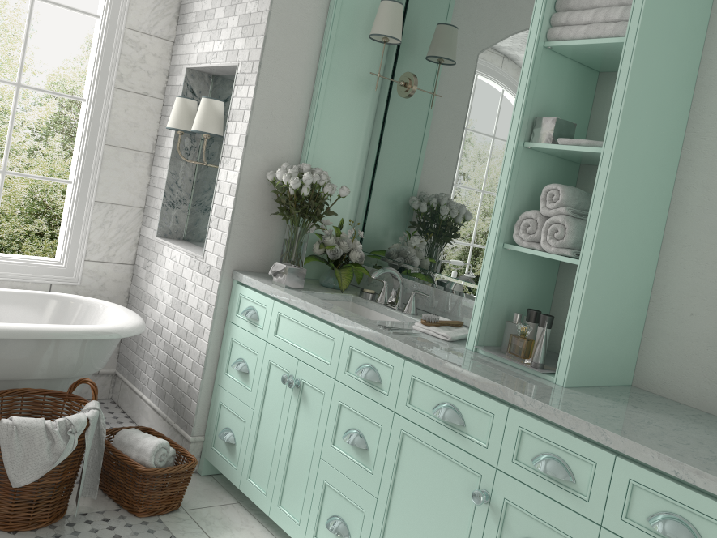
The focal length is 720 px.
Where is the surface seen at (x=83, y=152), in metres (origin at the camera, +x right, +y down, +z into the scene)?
(-1.71, -0.73, 4.50)

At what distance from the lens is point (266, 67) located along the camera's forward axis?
3802 millimetres

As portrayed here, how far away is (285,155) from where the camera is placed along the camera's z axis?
13.1 ft

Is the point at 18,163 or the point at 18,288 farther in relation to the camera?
the point at 18,163

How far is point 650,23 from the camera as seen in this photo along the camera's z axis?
2.46m

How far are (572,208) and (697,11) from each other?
0.88m

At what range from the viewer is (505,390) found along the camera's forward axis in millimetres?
2396

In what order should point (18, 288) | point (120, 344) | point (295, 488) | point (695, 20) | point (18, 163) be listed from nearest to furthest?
point (695, 20) < point (295, 488) < point (18, 288) < point (120, 344) < point (18, 163)

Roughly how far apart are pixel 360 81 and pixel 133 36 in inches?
61.1

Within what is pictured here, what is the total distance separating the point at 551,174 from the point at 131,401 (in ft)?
10.1

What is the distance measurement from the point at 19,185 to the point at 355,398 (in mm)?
7525

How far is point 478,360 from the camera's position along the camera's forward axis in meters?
2.75

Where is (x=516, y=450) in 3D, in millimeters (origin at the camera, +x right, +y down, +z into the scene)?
(514, 590, 2352)

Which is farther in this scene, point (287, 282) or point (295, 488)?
point (287, 282)

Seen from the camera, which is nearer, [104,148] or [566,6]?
[566,6]

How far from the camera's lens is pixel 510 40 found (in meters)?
3.45

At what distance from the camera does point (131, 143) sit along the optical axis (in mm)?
4672

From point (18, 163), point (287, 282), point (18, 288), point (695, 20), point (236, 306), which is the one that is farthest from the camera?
point (18, 163)

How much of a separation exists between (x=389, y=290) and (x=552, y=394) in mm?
1670

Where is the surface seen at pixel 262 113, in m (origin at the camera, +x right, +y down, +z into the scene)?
(-0.51, -0.84, 3.85)

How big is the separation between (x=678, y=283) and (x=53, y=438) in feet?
8.48

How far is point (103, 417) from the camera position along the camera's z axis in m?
3.39

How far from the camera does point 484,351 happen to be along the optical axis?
2.87 meters
